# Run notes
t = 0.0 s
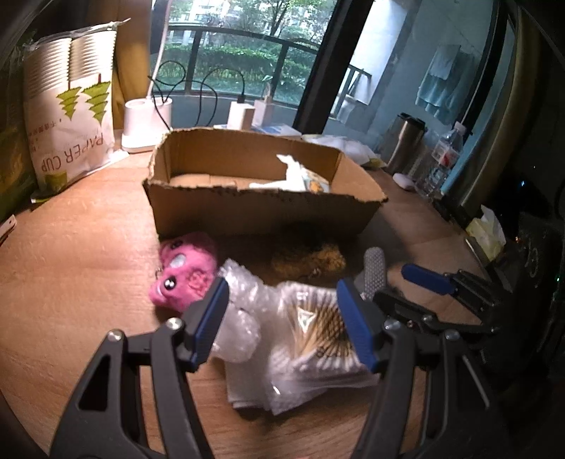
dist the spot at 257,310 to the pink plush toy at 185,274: 58 mm.
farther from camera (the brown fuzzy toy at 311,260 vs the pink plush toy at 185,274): The brown fuzzy toy.
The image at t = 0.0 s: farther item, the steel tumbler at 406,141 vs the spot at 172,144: The steel tumbler at 406,141.
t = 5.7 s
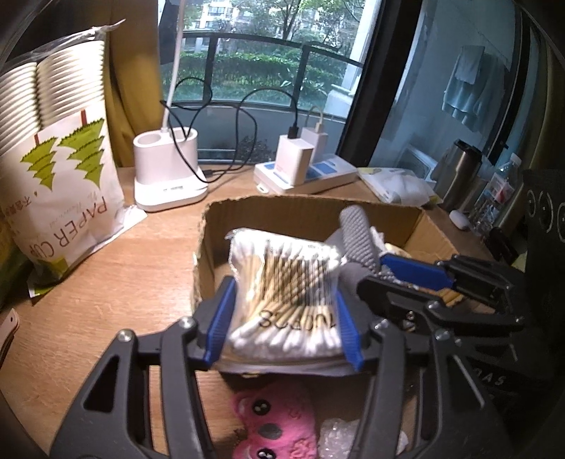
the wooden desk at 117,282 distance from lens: 159 mm.
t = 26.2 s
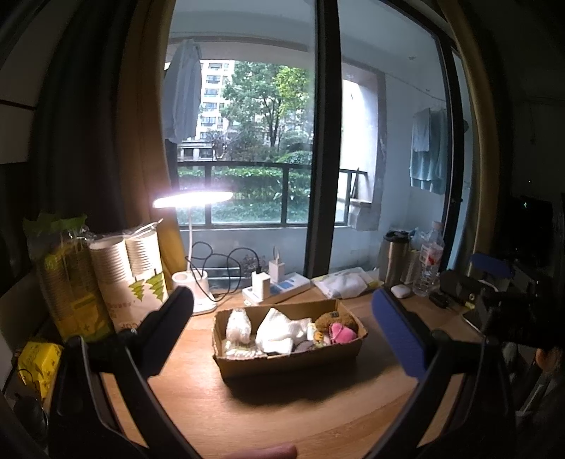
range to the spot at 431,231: 511 mm.
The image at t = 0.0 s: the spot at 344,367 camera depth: 124 mm.
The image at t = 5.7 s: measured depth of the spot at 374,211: 221 mm.
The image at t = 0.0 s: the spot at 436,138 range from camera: 423 mm.
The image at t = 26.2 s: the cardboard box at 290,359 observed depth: 291 mm.
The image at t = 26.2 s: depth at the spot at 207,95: 569 mm.
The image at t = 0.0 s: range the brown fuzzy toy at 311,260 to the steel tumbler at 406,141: 452 mm.
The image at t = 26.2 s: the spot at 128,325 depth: 300 mm.
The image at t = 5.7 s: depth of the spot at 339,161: 390 mm.
